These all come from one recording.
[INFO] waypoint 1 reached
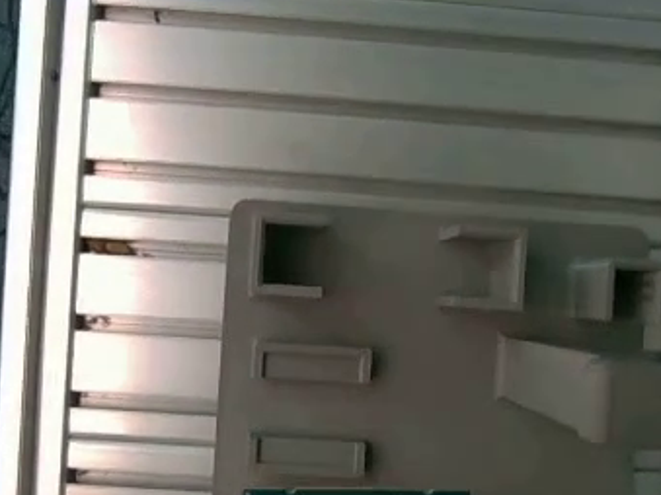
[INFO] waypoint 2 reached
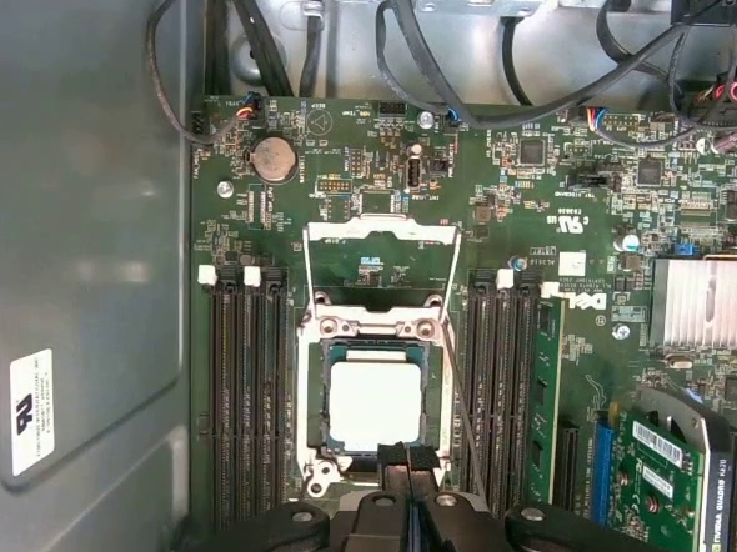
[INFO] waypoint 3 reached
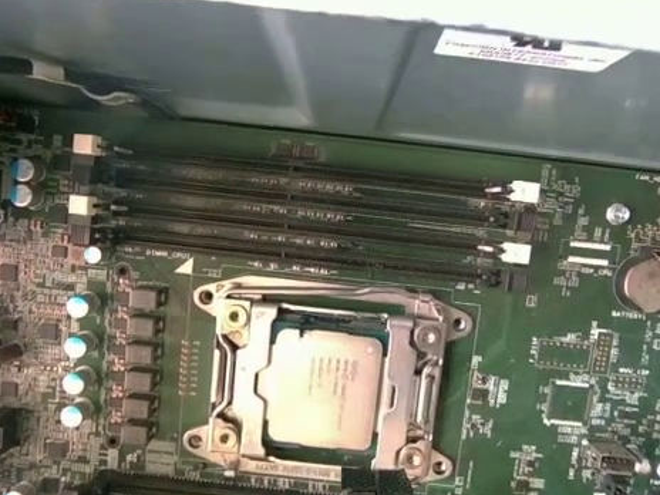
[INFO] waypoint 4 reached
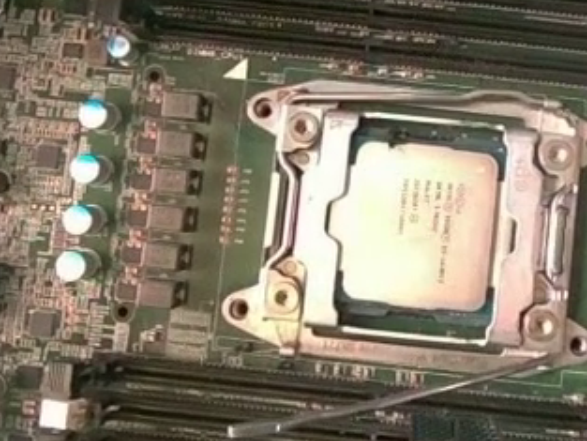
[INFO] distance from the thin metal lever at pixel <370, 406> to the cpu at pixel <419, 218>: 2.1 inches
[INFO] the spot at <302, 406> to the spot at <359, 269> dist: 1.6 inches
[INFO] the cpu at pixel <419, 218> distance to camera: 7.9 inches
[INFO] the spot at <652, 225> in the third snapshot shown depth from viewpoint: 8.2 inches
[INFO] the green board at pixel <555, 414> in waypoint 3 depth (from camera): 8.4 inches
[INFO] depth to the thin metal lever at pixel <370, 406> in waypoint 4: 8.2 inches
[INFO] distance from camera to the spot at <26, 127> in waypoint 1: 15.3 inches
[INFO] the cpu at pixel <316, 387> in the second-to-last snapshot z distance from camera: 8.1 inches
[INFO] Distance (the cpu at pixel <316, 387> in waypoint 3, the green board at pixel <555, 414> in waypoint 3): 3.7 inches
